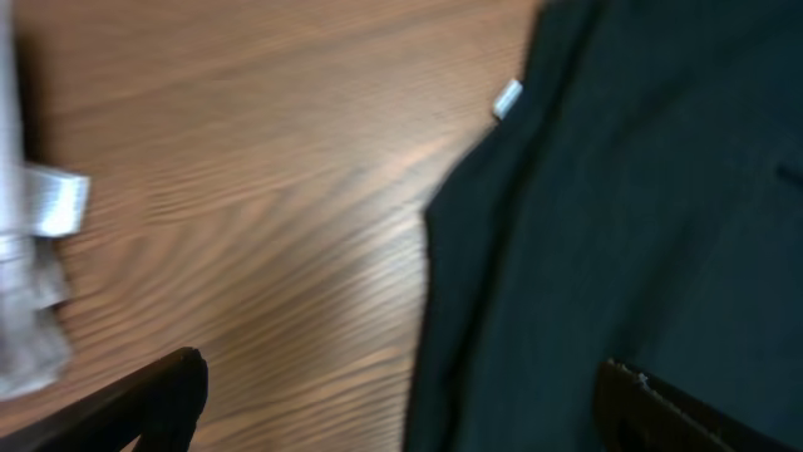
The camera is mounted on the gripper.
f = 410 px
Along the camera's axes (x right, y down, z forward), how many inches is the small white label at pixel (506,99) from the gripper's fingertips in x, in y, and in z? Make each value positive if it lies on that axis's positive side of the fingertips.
(2.9, -4.8, 7.4)
